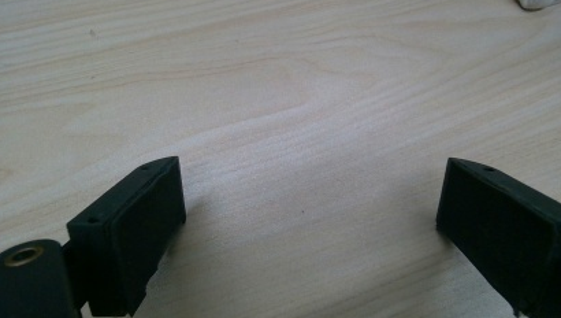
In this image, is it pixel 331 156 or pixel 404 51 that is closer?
pixel 331 156

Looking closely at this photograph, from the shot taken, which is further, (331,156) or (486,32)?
(486,32)

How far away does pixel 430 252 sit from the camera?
99mm

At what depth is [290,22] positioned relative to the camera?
0.148 m

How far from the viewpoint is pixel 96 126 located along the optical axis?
123 mm

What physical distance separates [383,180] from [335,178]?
0.059ft

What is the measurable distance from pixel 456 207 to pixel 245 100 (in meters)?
0.087

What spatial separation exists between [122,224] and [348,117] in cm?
9.1

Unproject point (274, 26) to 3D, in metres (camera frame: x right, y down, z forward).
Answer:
(-0.003, -0.066, 0.147)

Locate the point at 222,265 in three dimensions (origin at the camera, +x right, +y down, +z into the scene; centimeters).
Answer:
(-1.9, 3.5, 9.8)

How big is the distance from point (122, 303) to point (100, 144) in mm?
76

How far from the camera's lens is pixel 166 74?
13.4 centimetres

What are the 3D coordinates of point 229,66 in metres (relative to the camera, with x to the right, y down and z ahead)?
(-0.023, -0.042, 0.136)

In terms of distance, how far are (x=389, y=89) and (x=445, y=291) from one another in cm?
8.1

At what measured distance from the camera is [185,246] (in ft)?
0.332

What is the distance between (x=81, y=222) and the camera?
0.196 ft

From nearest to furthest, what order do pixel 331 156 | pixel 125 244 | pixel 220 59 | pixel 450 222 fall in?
pixel 125 244 < pixel 450 222 < pixel 331 156 < pixel 220 59

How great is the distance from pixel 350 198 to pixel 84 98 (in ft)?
0.394

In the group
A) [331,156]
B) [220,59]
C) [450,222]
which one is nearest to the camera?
[450,222]

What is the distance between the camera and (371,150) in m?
0.116

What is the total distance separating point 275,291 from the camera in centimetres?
9.4

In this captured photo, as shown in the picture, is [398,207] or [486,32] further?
[486,32]

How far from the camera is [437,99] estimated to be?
126 mm
